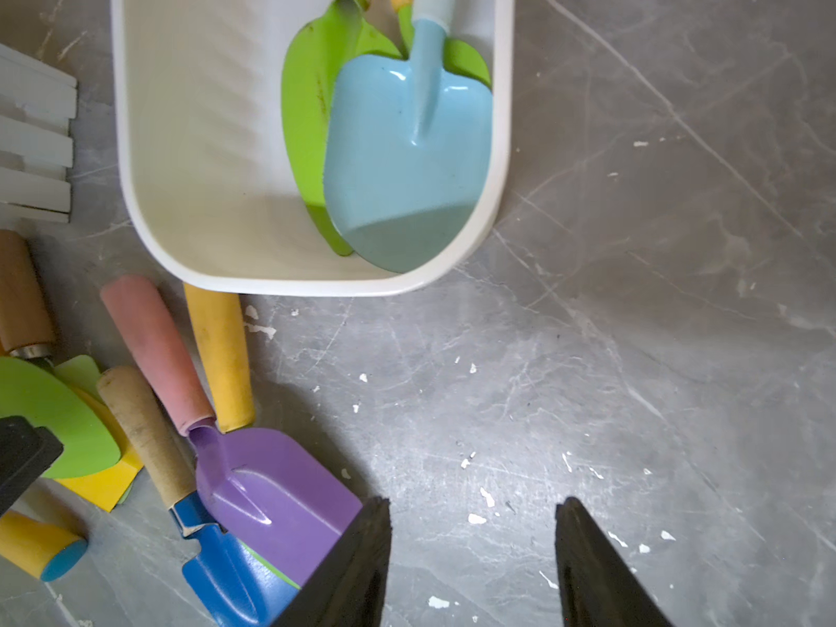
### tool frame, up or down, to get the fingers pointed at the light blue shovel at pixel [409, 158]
The gripper should go up.

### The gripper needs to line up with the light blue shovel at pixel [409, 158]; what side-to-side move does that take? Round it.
It's 3 centimeters left.

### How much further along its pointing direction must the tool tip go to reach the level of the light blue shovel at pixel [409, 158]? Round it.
12 centimeters along the approach axis.

